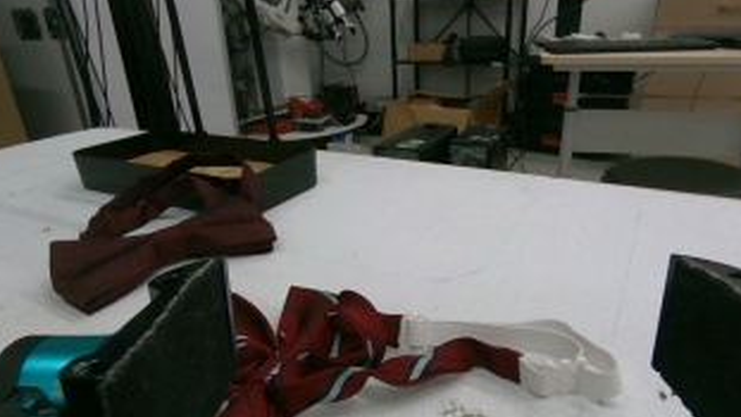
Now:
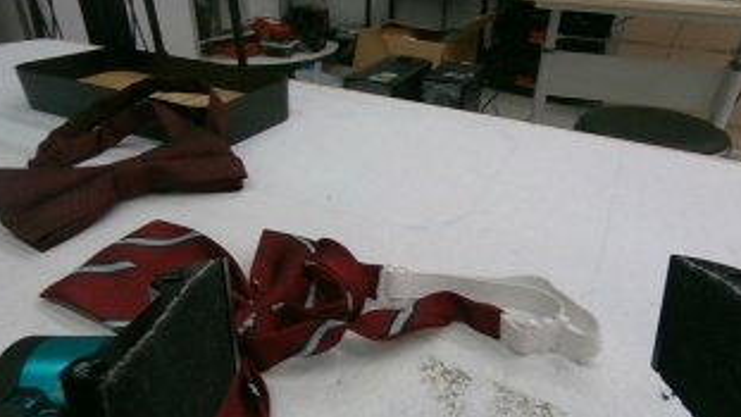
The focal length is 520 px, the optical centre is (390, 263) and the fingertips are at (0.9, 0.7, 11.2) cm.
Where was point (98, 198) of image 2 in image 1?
[141, 264]
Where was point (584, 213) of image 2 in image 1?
[604, 258]
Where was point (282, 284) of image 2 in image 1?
[307, 336]
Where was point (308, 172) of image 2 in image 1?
[334, 233]
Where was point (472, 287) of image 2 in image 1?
[491, 332]
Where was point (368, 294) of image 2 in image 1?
[389, 343]
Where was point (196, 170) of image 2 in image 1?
[230, 235]
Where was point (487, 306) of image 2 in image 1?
[505, 350]
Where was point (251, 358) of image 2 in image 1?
[277, 405]
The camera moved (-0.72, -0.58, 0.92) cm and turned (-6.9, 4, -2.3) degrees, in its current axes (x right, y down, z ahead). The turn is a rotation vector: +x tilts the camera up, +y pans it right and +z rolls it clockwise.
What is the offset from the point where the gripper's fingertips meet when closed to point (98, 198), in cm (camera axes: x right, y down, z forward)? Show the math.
In image 1: (141, 264)
Lens distortion: small
With the camera's turn undone = (141, 264) rotated by (6.9, -4, 2.3) degrees = (94, 189)
Parallax in y = 189 − 198 = -9 px, too small to triangulate
Depth ≈ 25.7 cm
Right of the camera = (x − centre x) × depth / focal length = (98 − 390) × 25.7 / 520 = -14.4 cm
Down from the camera = (y − centre y) × depth / focal length = (198 − 263) × 25.7 / 520 = -3.2 cm
From the fingertips = (right, down, depth) − fingertips = (-14.4, -3.2, 25.7) − (0.9, 0.7, 11.2) = (-15.3, -3.9, 14.5) cm
If I closed now, would that point be between the fingertips? no
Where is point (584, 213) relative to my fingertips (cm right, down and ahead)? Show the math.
In image 1: (604, 258)
Lens distortion: small
With the camera's turn undone = (604, 258) rotated by (6.9, -4, 2.3) degrees = (565, 204)
Parallax in x = 565 − 584 = -19 px
Pixels from centre = 565 − 390 = 175 px
Depth = (focal length × move right − pixels from centre × move ahead) / parallax = (520 × (-0.72) − 175 × 0.92) / (-19) = (-374.4 − 161) / (-19) = -535.4 / (-19) = 28.2 cm
Right of the camera = (x − centre x) × depth / focal length = (584 − 390) × 28.2 / 520 = 10.5 cm
Down from the camera = (y − centre y) × depth / focal length = (213 − 263) × 28.2 / 520 = -2.7 cm
From the fingertips = (right, down, depth) − fingertips = (10.5, -2.7, 28.2) − (0.9, 0.7, 11.2) = (9.6, -3.4, 17.0) cm
If I closed now, would that point be between the fingertips? no
